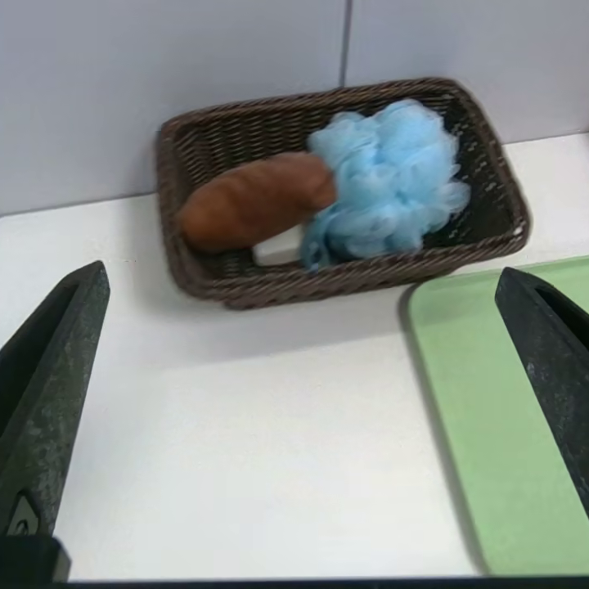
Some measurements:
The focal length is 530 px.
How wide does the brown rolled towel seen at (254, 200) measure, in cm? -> 6.5 cm
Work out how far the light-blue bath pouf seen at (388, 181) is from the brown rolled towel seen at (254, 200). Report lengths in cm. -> 11.4 cm
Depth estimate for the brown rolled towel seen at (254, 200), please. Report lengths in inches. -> 17.0 in
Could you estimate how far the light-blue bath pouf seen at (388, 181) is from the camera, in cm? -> 44.2 cm
